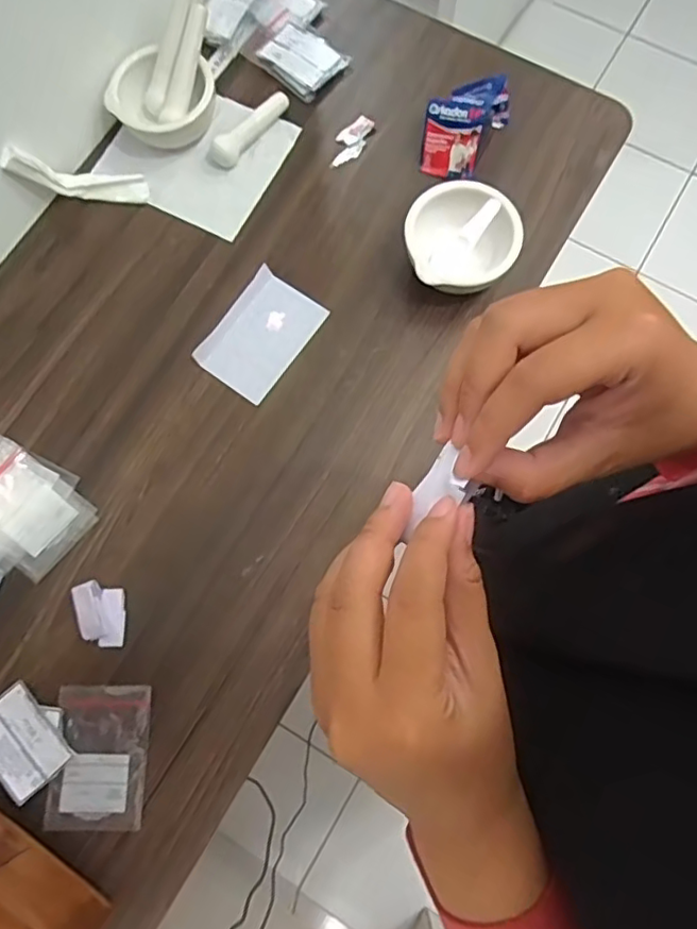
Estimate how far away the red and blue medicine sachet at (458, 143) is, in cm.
57.9
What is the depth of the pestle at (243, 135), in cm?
60.2
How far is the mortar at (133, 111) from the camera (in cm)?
59.8
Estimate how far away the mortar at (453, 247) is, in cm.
54.9
